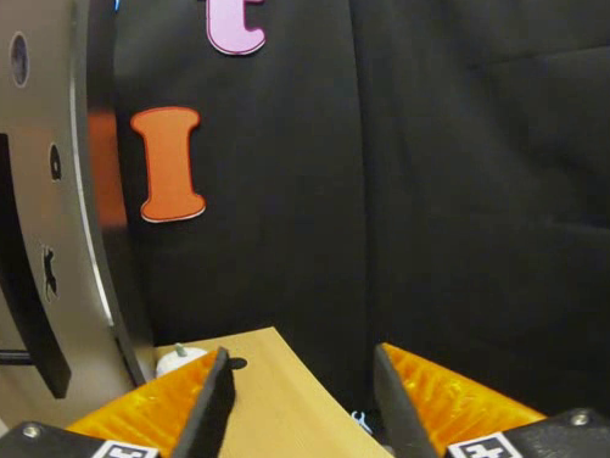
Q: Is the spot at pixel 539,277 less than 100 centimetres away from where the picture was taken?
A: yep
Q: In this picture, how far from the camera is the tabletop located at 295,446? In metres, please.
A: 0.599 metres
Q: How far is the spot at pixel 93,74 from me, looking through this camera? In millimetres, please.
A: 468 millimetres
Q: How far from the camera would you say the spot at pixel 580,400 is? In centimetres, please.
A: 62.9 centimetres
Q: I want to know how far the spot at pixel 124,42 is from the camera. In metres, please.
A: 0.890 metres
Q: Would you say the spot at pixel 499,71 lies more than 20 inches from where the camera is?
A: yep
